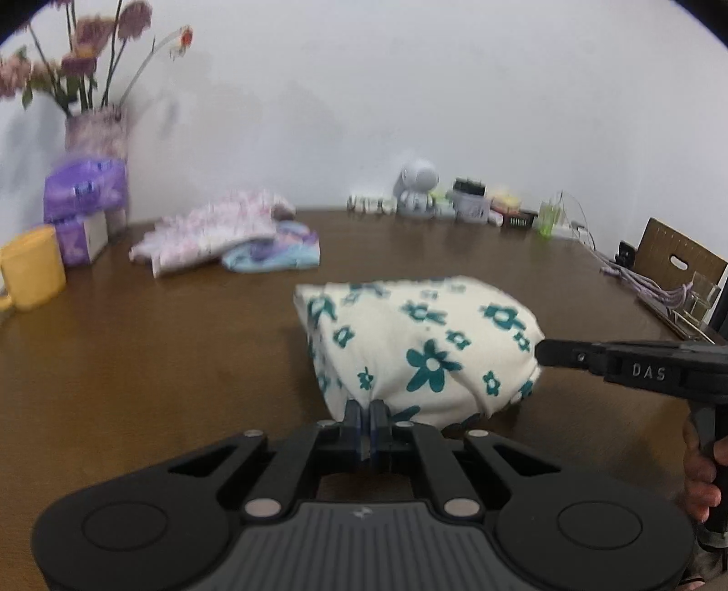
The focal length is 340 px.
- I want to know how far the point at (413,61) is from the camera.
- 593mm
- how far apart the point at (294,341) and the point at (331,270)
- 160mm
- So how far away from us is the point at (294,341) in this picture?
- 288mm
